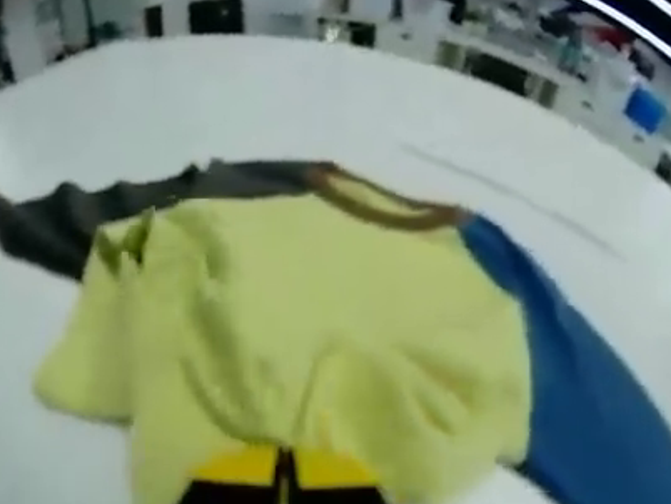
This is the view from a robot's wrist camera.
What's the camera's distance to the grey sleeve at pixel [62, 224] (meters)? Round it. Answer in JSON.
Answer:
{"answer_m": 0.23}
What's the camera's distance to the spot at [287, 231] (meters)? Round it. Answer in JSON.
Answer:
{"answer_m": 0.24}
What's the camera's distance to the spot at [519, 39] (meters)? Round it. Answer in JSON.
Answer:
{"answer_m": 2.55}
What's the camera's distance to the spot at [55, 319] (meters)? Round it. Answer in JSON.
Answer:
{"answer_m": 0.17}
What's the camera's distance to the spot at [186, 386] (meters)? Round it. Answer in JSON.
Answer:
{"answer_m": 0.13}
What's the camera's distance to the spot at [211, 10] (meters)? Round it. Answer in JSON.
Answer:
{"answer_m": 1.95}
